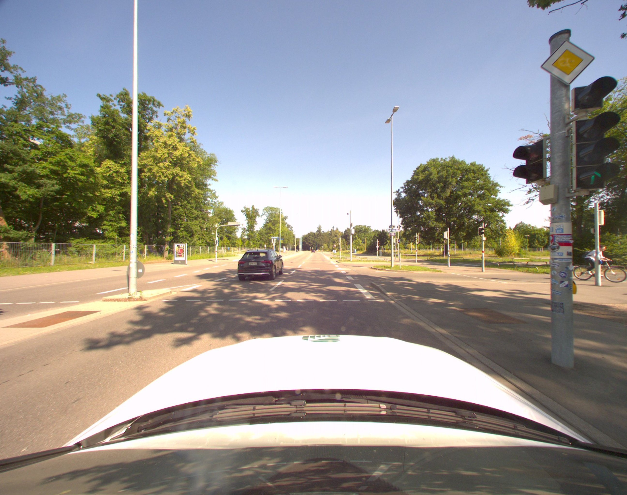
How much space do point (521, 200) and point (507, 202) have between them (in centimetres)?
2355

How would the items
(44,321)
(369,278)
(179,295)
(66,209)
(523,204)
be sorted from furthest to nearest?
1. (66,209)
2. (523,204)
3. (369,278)
4. (179,295)
5. (44,321)

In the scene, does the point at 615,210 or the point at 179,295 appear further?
the point at 615,210

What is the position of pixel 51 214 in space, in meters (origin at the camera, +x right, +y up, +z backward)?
(-26.29, 3.13, -23.14)

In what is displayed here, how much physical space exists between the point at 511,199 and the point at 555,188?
2206 cm

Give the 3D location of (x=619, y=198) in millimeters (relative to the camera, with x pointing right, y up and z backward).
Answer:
(20754, 3228, -16128)

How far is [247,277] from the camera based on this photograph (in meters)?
11.0

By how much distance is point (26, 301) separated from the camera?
7.55 m

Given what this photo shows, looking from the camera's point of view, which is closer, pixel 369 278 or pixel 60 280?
pixel 369 278

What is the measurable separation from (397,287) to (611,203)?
2088 cm

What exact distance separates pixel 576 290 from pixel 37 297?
19.1 m

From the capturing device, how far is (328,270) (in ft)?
55.2

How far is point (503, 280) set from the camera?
11563 millimetres

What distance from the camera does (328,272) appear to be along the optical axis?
15.8 metres

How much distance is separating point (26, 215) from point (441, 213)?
55059 mm

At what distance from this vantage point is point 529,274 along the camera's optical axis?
47.8ft

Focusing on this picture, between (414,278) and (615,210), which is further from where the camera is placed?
(615,210)

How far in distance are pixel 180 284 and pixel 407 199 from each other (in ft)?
143

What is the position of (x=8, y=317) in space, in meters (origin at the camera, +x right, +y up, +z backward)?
(-7.34, -1.67, -5.56)

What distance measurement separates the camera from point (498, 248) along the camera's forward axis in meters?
41.0

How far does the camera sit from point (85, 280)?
44.4ft

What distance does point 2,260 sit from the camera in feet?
55.6

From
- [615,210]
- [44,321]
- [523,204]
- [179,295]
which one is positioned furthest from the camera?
[523,204]
